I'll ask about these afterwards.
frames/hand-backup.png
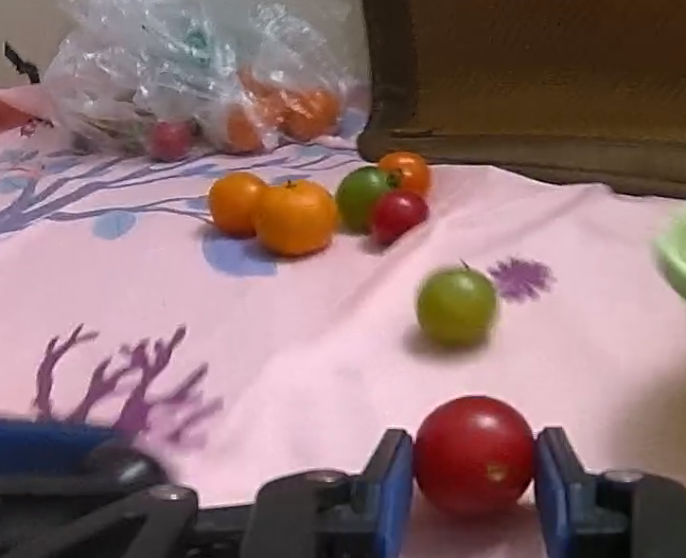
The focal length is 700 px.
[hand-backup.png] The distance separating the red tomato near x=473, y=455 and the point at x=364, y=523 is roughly 3.9 centimetres.
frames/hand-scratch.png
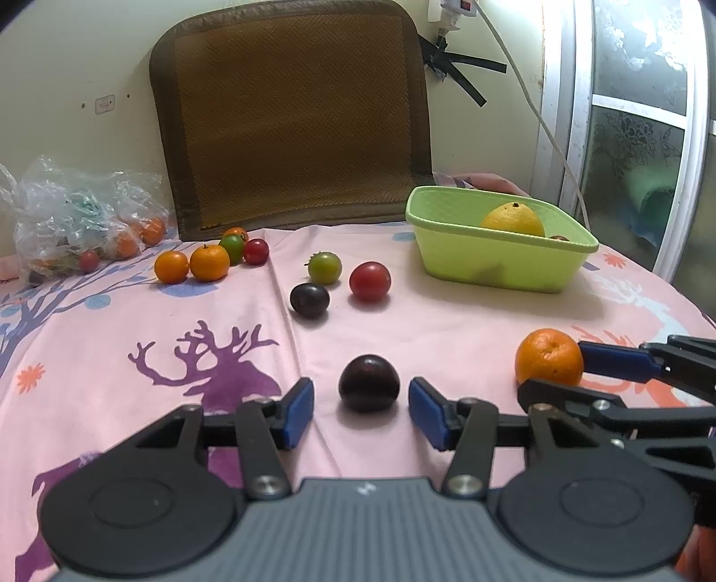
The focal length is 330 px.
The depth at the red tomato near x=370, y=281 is 23.7 centimetres.
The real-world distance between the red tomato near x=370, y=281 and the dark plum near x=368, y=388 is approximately 10.5 centimetres.
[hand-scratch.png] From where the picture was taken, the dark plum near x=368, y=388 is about 14.8 centimetres away.
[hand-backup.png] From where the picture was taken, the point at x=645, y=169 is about 34.5 centimetres away.
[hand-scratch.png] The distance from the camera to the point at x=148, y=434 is 7.0 centimetres.
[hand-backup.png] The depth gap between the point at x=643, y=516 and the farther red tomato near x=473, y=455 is 5.0 centimetres.
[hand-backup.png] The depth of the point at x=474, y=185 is 34.5 centimetres.
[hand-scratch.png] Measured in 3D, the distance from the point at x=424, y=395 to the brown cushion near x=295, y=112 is 41.7 centimetres.
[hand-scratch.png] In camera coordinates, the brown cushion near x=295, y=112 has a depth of 39.0 centimetres.
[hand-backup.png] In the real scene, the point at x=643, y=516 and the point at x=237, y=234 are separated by 27.7 centimetres, point to point.
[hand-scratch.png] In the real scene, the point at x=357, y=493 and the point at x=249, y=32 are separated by 49.4 centimetres, point to point.
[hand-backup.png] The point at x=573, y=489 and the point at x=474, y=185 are 25.9 centimetres apart.
